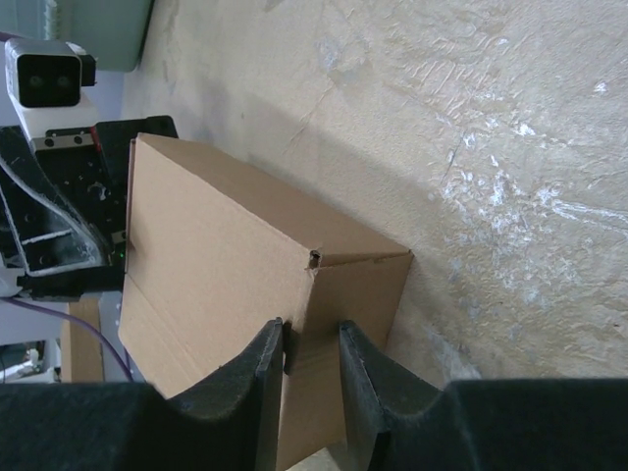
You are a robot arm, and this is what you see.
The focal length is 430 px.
I'm aiming for the box seen at [248, 255]: left or right from here?
Answer:
left
Along the direction of approach, how far does the box seen at [248, 255] lie ahead of the tips, in inches? Just the number.
Answer:
1.4
